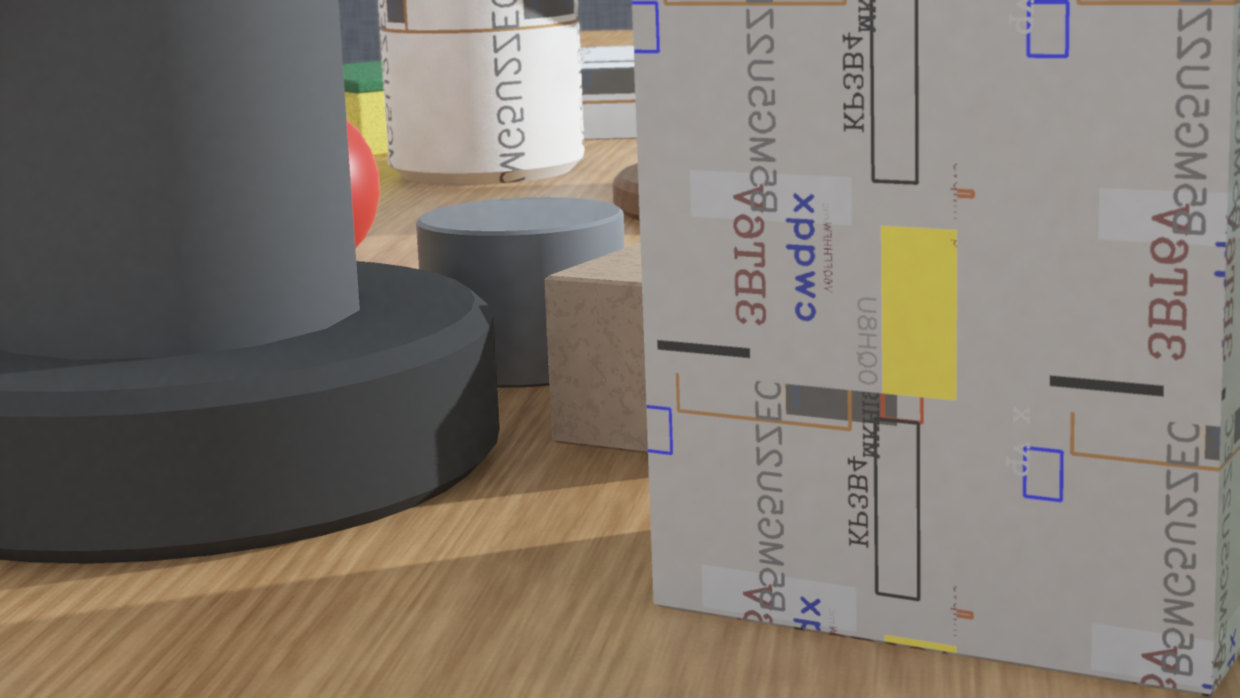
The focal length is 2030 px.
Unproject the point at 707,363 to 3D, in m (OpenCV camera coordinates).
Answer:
(0.015, 0.002, 0.347)

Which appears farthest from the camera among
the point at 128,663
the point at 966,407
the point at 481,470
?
the point at 481,470

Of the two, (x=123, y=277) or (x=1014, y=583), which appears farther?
(x=123, y=277)

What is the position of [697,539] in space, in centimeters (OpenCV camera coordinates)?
(1.4, 3.3, 35.6)

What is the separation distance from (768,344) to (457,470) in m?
0.11

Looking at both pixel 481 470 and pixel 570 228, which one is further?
pixel 570 228

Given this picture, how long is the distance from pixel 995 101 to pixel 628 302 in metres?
0.15

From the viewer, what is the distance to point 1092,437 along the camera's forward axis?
31.6 cm

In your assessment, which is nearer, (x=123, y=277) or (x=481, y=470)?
(x=123, y=277)

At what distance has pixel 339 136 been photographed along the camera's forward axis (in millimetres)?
442

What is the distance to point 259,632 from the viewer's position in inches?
14.13

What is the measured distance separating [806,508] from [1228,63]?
0.10m

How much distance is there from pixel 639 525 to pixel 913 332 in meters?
0.10

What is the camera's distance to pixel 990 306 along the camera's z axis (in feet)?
1.05

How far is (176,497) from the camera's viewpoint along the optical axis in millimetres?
393

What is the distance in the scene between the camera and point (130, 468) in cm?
39.1

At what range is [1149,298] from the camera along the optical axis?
0.31 meters

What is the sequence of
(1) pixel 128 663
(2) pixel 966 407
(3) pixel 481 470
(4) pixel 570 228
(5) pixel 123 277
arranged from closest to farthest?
(2) pixel 966 407, (1) pixel 128 663, (5) pixel 123 277, (3) pixel 481 470, (4) pixel 570 228

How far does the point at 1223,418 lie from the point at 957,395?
0.137 feet

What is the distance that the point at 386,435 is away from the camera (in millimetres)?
413

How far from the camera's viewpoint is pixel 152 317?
0.41 meters

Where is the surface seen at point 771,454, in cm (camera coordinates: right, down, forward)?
(2.6, 1.8, 34.5)
